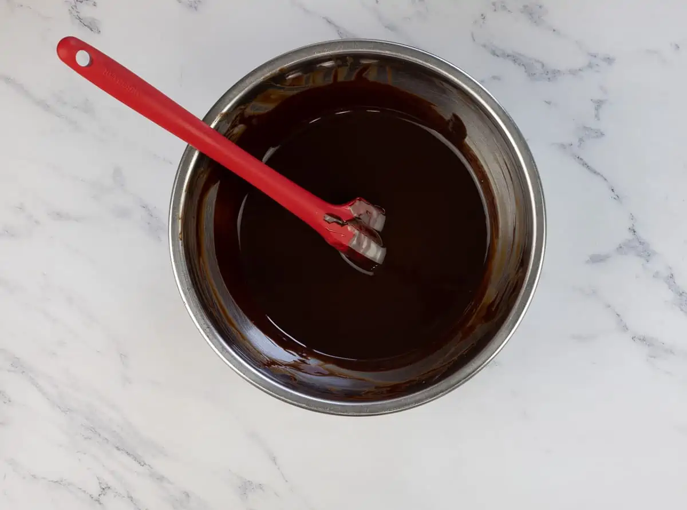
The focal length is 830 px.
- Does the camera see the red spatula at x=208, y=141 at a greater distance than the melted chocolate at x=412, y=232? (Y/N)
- N
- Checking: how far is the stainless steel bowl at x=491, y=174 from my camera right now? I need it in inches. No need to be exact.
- Depth: 22 in.
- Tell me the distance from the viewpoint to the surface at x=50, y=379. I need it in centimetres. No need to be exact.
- 64 cm.
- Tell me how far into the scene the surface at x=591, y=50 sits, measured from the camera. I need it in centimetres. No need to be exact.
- That's 61 cm.
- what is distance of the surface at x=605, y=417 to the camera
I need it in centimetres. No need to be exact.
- It's about 61 cm away.
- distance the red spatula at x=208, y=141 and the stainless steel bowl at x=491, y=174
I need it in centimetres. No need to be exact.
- Estimated: 19 cm.
